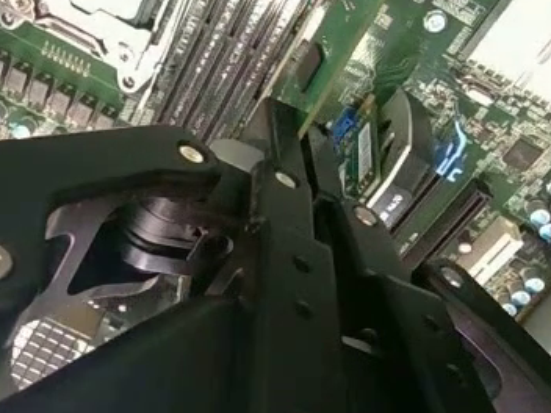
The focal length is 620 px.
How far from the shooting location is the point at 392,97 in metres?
0.22

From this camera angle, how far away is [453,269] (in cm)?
12.8

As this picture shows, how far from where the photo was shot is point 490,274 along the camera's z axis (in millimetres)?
269

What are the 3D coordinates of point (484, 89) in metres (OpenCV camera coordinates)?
(0.079, -0.045, 0.238)

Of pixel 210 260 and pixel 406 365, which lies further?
pixel 210 260

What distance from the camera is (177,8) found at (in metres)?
0.23

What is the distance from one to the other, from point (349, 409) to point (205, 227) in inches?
2.09

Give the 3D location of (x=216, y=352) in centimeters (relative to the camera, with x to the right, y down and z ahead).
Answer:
(-0.8, 1.9, 8.1)

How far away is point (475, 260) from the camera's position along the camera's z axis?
269 mm

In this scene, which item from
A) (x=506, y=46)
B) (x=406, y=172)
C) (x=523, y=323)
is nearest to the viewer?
(x=406, y=172)

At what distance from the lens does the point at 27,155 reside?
0.09 meters

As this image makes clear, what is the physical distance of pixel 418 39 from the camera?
0.23m

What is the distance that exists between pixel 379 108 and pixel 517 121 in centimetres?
5.3

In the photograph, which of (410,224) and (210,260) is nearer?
(210,260)

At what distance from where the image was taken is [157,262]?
11.1 cm

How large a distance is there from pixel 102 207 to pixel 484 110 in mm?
187

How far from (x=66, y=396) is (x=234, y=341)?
0.02 metres

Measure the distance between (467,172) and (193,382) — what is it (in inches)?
8.22

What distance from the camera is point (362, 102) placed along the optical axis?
249 millimetres

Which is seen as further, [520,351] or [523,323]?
[523,323]

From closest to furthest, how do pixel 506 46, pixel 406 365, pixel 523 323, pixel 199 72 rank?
1. pixel 406 365
2. pixel 506 46
3. pixel 199 72
4. pixel 523 323

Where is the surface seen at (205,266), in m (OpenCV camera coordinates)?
(-0.013, 0.011, 0.115)

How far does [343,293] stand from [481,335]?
26mm
